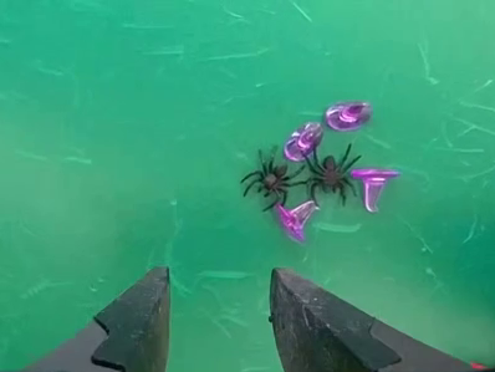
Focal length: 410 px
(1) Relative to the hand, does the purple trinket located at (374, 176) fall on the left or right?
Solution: Right, I think.
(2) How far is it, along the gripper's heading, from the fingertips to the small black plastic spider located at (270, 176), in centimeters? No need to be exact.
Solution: Roughly 11 cm.
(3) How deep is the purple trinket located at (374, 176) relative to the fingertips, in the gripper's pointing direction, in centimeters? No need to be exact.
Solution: 11 cm along the approach axis.
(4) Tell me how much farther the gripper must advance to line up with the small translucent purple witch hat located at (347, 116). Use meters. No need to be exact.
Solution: Estimated 0.12 m.
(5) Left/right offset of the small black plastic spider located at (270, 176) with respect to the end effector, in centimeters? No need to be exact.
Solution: I'd say 3 cm right.
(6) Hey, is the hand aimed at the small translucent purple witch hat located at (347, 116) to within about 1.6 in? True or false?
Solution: false
